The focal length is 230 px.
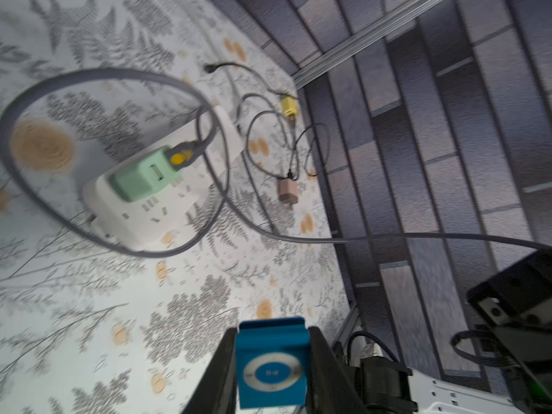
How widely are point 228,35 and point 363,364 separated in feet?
2.181

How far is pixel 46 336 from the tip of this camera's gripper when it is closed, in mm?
177

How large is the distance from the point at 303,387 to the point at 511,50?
2.700 ft

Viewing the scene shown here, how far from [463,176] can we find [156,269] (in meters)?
0.717

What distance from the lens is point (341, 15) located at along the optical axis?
2.052 ft

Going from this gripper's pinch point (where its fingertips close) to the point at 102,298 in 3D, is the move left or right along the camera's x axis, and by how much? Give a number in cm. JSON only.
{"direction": "left", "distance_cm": 14.5}

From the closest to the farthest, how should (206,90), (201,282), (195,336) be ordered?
(195,336) < (201,282) < (206,90)

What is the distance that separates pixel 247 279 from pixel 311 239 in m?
0.241

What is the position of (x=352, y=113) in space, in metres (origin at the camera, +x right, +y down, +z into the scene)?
(0.241, -0.277, 0.743)

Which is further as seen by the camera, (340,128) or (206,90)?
(340,128)

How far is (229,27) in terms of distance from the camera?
1.603 feet

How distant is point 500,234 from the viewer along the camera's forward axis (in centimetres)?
57.6

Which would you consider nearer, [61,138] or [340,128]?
[61,138]

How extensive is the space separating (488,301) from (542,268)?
0.040 metres

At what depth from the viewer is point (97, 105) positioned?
0.227 m

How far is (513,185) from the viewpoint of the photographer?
56.0cm

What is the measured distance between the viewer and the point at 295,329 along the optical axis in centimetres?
8.6

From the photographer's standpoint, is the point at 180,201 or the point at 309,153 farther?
the point at 309,153

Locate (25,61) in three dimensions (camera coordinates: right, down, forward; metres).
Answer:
(-0.208, -0.113, 0.186)

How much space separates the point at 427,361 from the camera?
663 millimetres

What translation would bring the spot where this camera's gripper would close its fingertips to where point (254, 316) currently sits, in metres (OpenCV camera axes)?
(-0.030, 0.102, 0.250)

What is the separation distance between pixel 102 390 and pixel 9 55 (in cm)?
26.0

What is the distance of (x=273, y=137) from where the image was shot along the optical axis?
0.540m

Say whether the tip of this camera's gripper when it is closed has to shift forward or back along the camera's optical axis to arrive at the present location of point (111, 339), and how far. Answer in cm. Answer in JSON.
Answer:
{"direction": "forward", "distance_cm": 9.7}

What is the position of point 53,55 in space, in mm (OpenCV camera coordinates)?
(-201, -129, 204)

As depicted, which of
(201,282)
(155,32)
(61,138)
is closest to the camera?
(61,138)

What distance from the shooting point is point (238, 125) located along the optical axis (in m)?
0.426
